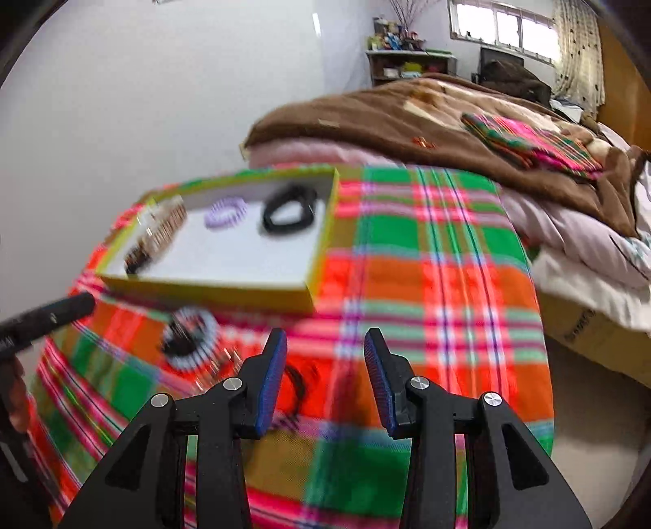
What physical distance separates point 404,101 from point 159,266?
67.0 centimetres

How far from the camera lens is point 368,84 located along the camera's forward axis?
1.74 meters

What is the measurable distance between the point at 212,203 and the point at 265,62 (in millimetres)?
1214

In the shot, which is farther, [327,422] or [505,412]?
[327,422]

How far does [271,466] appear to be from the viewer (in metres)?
0.11

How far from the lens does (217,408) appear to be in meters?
0.06

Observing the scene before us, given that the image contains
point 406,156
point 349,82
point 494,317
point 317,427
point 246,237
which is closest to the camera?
point 317,427

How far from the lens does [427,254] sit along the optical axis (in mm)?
194

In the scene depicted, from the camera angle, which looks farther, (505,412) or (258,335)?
(258,335)

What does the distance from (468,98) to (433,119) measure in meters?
0.41

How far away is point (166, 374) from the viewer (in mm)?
155

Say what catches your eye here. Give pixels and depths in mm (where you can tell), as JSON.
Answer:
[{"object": "black cord", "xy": [295, 383]}, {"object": "shallow yellow-green box", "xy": [212, 291], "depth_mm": 172}, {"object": "pale coil hair tie", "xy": [189, 340]}, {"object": "purple coil hair tie", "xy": [226, 212]}, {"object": "black bangle", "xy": [289, 210]}]

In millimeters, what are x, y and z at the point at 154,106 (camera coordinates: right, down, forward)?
(-666, -656, 646)

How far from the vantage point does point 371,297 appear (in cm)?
17.5

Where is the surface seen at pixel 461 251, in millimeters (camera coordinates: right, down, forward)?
(118, -19, 190)

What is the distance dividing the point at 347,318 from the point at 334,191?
4.45 inches

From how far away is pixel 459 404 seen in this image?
68mm

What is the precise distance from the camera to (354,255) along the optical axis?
0.20m
